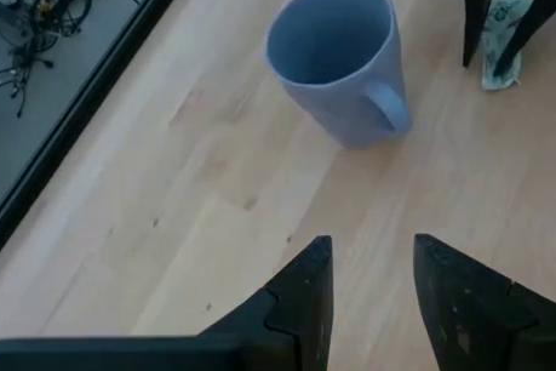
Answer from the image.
1. Give the end-effector-frame move to the mug at (343, 60), all three parts. I need it in cm. Format: JSON Count left and up and forward as positive.
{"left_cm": 0.3, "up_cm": 3.8, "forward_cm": 22.9}
